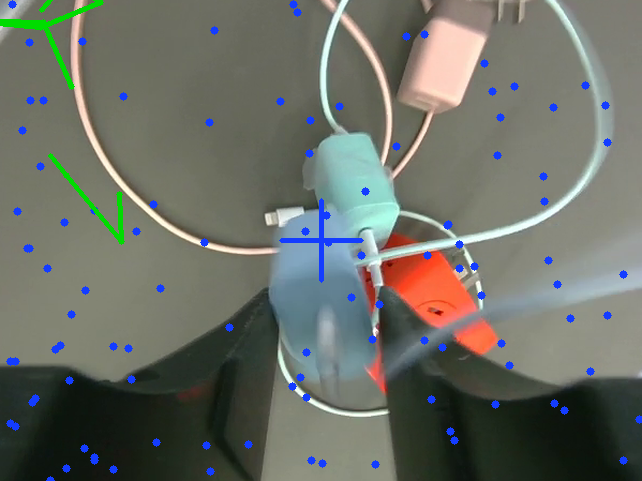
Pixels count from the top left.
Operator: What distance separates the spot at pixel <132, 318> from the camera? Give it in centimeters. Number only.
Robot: 21.6
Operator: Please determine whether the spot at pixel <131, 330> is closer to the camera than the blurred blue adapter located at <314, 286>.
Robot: No.
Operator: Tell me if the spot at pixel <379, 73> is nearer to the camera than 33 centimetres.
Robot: Yes.
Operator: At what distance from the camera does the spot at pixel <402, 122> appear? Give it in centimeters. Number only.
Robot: 22.9
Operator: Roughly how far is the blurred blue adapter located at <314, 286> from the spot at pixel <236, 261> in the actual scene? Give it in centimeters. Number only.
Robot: 11.2
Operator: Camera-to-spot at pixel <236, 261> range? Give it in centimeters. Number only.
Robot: 22.3
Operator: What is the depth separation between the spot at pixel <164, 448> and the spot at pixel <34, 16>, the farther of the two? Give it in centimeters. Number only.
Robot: 13.1
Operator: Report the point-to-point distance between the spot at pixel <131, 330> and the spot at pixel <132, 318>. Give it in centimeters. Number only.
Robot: 0.7
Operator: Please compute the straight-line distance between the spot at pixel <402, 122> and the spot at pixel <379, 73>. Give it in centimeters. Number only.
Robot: 3.0
